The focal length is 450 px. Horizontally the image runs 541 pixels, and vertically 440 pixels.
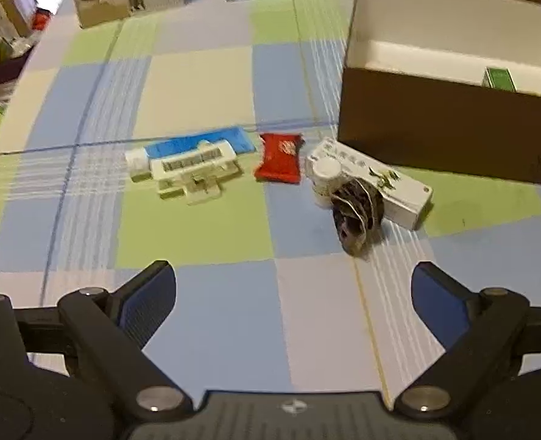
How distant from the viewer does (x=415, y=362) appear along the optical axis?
344mm

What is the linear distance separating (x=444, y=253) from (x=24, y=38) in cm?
117.4

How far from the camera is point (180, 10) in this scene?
68.2 cm

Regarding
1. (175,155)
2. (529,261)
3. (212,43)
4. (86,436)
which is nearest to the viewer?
(86,436)

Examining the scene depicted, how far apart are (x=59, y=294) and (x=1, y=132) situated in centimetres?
27.7

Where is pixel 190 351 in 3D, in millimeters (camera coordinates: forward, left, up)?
(358, 65, -109)

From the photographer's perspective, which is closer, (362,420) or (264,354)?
(362,420)

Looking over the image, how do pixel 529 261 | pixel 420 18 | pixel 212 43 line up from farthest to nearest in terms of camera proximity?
pixel 212 43, pixel 420 18, pixel 529 261

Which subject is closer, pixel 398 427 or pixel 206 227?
pixel 398 427

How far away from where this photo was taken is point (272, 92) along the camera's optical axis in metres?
0.551

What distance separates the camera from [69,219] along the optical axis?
44.2 cm

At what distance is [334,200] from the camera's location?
0.396m

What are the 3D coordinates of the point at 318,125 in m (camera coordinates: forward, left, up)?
(0.515, -0.055, 0.108)

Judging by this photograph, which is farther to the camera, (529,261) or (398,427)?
(529,261)

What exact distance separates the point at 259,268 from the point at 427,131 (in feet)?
0.689

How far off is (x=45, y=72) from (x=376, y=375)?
59.4 centimetres

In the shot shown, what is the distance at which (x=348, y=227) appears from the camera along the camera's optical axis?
389 millimetres

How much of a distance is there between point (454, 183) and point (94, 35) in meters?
0.576

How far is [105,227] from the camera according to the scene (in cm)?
43.6

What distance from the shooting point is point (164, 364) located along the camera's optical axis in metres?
0.352

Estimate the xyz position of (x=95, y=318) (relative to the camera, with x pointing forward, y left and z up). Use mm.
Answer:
(88, 36, -21)

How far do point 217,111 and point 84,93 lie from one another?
0.192m

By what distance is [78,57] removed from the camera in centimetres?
61.2
